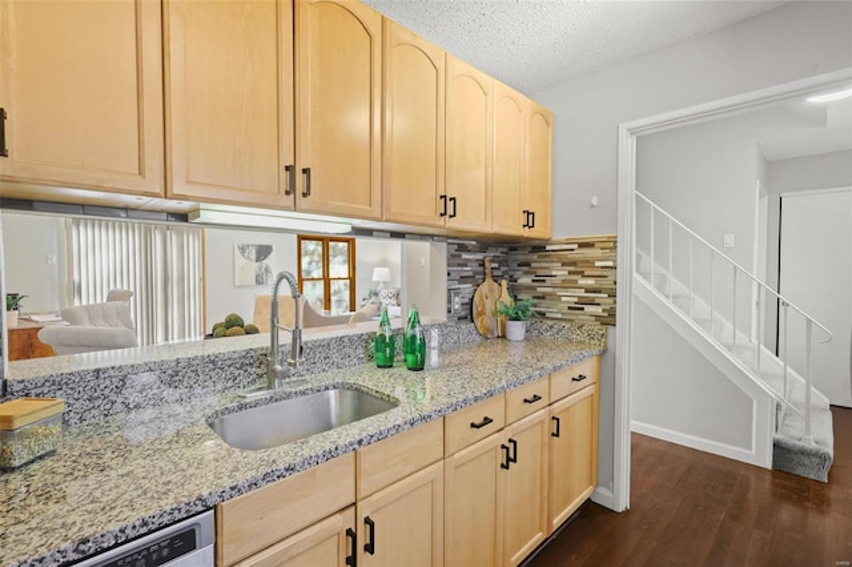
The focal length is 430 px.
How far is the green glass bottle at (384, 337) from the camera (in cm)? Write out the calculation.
Edge pixels: (384, 305), (384, 368)
True span ≈ 26.4 cm
Span in pixels = 368 − 305 = 63 px
Distance = focal length × true span / span in pixels = 430 × 26.4 / 63 = 180.2 cm
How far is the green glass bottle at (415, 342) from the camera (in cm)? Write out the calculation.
Edge pixels: (414, 306), (414, 371)
True span ≈ 26.8 cm
Span in pixels = 371 − 306 = 65 px
Distance = focal length × true span / span in pixels = 430 × 26.8 / 65 = 177.3 cm
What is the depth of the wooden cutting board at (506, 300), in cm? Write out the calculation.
Edge pixels: (504, 278), (504, 336)
True span ≈ 34.6 cm
Span in pixels = 336 − 278 = 58 px
Distance = focal length × true span / span in pixels = 430 × 34.6 / 58 = 256.5 cm
